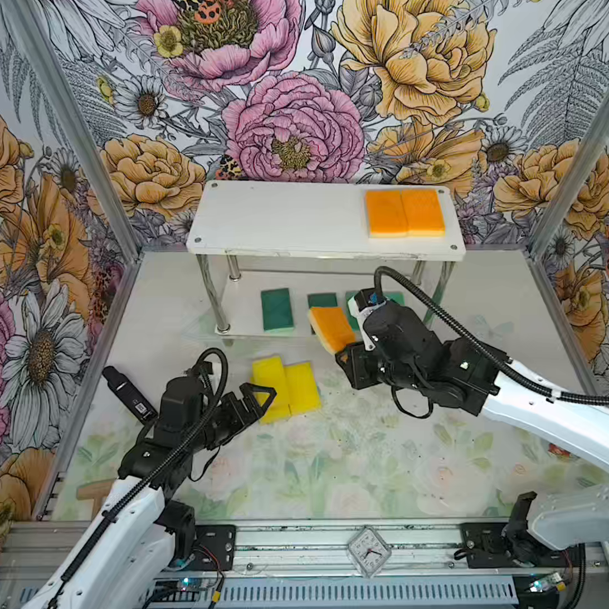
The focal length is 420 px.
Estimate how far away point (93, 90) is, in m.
0.93
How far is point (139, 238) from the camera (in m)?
1.26
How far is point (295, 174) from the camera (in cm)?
109.8
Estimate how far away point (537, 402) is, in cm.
46.4
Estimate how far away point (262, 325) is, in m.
0.98
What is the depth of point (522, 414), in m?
0.47
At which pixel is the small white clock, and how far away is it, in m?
(366, 550), 0.735 m
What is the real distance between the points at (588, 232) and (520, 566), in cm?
77.3
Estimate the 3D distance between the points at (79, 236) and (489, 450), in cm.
104.0
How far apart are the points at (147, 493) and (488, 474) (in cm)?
63.8
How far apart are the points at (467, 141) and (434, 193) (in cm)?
29.3
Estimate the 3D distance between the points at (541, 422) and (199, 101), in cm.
91.0
